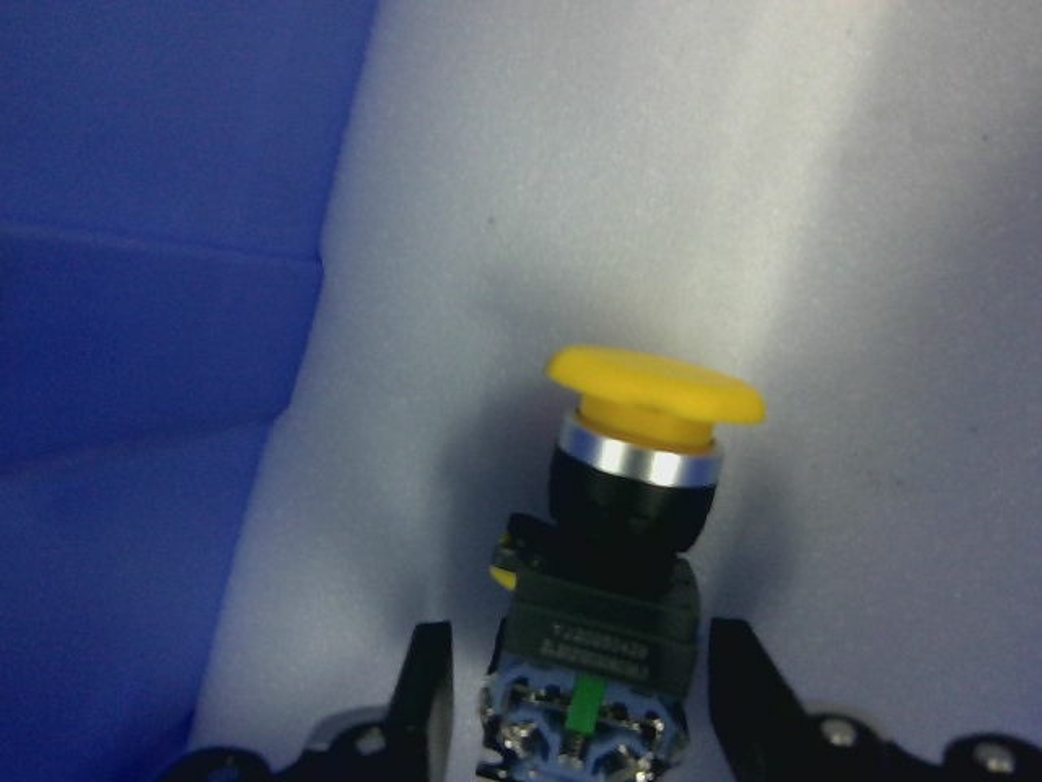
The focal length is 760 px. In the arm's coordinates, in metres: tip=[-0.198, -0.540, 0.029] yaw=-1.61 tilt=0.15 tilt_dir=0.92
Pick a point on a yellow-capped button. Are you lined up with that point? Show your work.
Yellow-capped button: pixel (645, 399)
Where the gripper would land: (580, 663)
Gap right in the picture ≈ 0.014 m
Gap up in the picture ≈ 0.057 m
Picture right, in the arm's axes = (cos(yaw), sin(yaw)) = (cos(-1.61), sin(-1.61)) = (-0.039, -0.999)
Picture up, in the arm's axes = (-sin(yaw), cos(yaw)) = (0.999, -0.039)
Move = gap right × picture right + gap up × picture up = 0.014 × (-0.039, -0.999) + 0.057 × (0.999, -0.039) = (0.056, -0.016) m
Goal = tip + move = (-0.198, -0.540) + (0.056, -0.016) = (-0.142, -0.556) m
Length of the move = √(0.056² + (-0.016)²) = 0.058 m
Lined up (within 0.02 m)? 0.058 ≥ 0.02, so no
